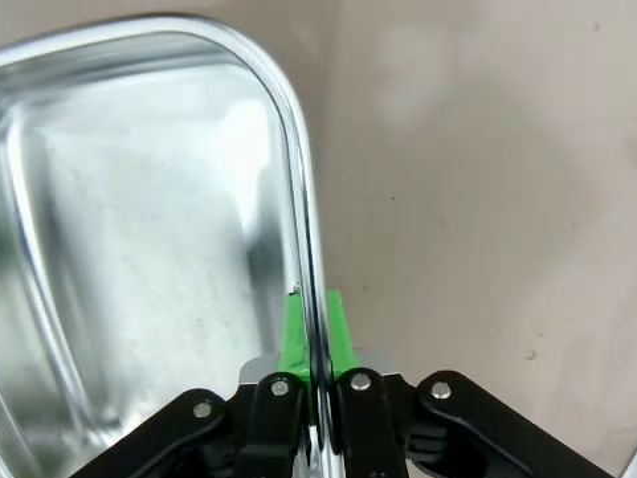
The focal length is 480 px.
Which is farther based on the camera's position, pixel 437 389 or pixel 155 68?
pixel 155 68

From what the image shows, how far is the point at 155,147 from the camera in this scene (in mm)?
151

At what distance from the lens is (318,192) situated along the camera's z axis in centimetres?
15.6

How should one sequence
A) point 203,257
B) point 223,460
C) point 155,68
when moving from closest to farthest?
1. point 223,460
2. point 155,68
3. point 203,257

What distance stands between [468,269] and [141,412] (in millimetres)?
146

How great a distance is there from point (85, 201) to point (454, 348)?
5.77 inches

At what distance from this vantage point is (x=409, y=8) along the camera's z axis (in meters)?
0.133

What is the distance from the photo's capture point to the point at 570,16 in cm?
13.0

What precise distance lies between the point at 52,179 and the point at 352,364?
12.3cm

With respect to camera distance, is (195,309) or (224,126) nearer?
(224,126)

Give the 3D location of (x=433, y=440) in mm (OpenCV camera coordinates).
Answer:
(25, 45, 99)

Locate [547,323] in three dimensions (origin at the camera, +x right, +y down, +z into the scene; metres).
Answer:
(0.088, 0.033, 0.170)

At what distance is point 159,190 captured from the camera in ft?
0.511

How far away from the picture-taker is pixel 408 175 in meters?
0.153

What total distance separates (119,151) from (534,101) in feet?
0.452

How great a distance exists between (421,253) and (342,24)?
0.262 ft

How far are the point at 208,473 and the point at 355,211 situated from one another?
0.308 ft

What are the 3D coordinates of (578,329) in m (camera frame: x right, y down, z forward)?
(0.103, 0.037, 0.171)

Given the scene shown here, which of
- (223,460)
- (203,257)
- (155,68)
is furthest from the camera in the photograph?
(203,257)

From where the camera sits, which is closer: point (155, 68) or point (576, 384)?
point (155, 68)

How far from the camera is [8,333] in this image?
0.174 m

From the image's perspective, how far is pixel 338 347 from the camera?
0.125 meters

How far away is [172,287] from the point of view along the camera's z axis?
0.551 ft
